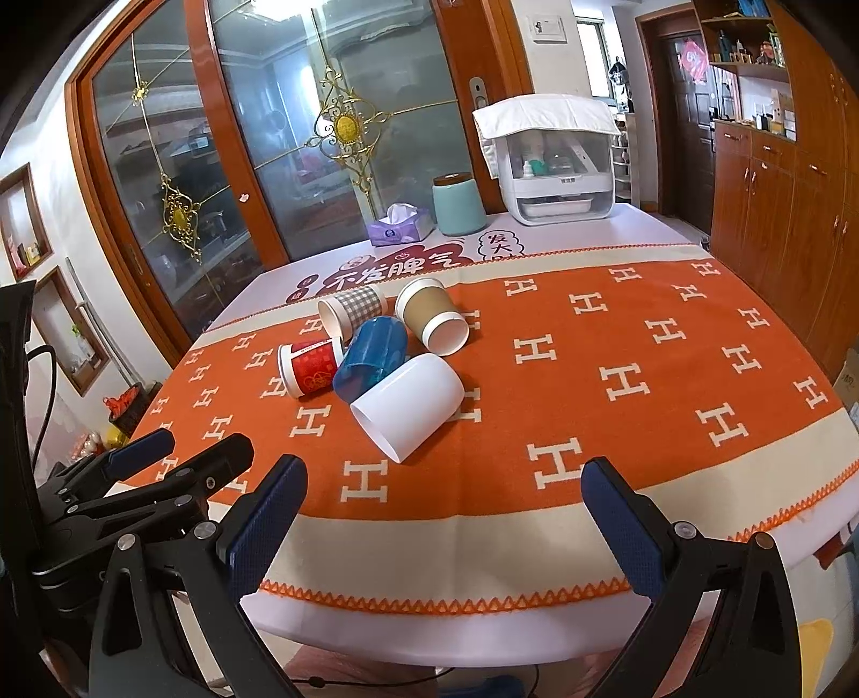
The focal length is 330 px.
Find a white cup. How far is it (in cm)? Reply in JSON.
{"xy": [403, 408], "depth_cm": 29.6}
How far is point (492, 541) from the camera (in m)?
0.237
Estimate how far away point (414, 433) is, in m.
0.297
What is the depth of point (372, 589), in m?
0.222
